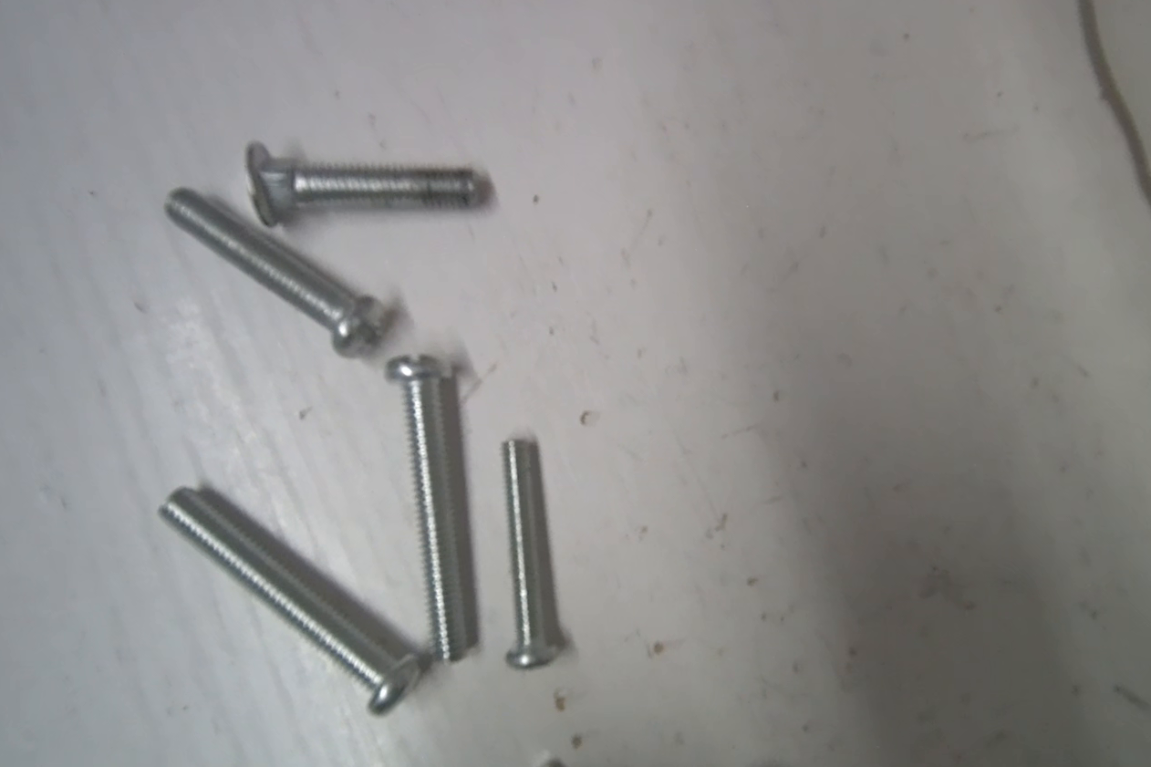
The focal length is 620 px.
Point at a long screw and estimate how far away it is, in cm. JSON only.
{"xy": [289, 184], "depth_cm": 9.2}
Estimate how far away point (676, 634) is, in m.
0.099
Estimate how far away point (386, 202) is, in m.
0.095
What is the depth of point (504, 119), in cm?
9.8
